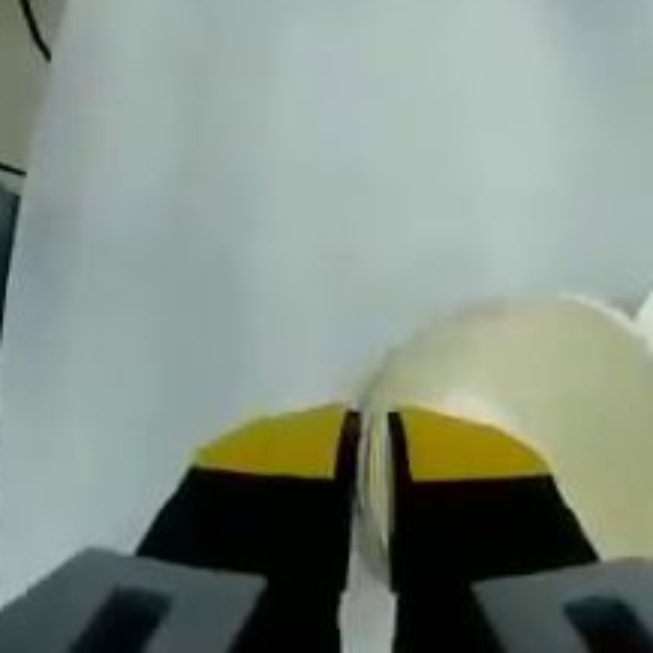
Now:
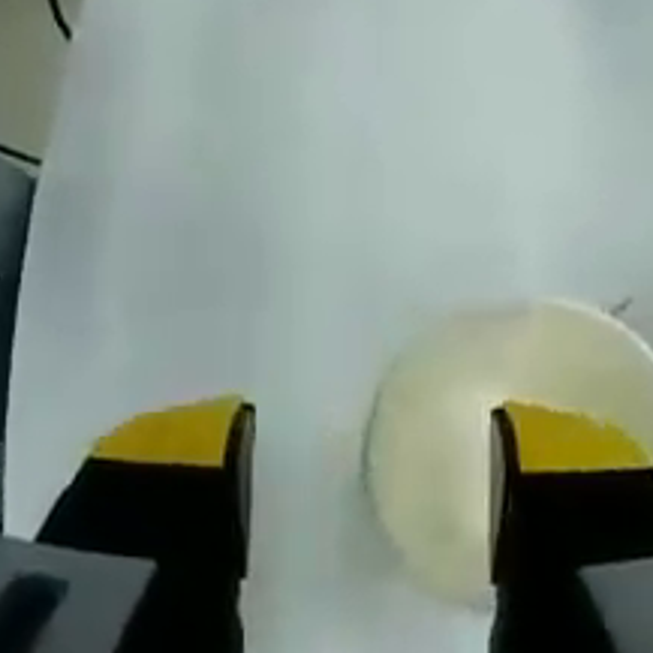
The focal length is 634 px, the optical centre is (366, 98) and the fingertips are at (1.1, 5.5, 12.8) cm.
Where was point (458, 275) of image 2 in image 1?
[437, 282]
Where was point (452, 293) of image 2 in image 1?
[432, 299]
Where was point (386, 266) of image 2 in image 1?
[365, 274]
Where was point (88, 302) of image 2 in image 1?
[70, 319]
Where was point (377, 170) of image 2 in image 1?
[352, 181]
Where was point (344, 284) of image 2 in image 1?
[324, 293]
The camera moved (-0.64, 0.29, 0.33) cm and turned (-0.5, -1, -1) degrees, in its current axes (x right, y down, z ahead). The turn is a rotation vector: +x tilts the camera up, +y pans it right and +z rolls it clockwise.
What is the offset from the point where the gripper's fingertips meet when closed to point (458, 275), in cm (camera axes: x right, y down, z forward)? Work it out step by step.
Match in image 1: (437, 282)
Lens distortion: too large to triangulate
Estimated depth ≈ 24.2 cm
Right of the camera ≈ 3.6 cm
Down from the camera ≈ 7.0 cm
From the fingertips = (right, down, depth) − fingertips = (3.6, 7.0, 24.2) − (1.1, 5.5, 12.8) = (2.5, 1.5, 11.4) cm
Between the fingers? no
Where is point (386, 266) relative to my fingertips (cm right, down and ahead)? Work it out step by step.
Match in image 1: (365, 274)
Lens distortion: too large to triangulate
Estimated depth ≈ 24.3 cm
Right of the camera ≈ 0.8 cm
Down from the camera ≈ 6.6 cm
From the fingertips = (right, down, depth) − fingertips = (0.8, 6.6, 24.3) − (1.1, 5.5, 12.8) = (-0.3, 1.1, 11.5) cm
Between the fingers? no
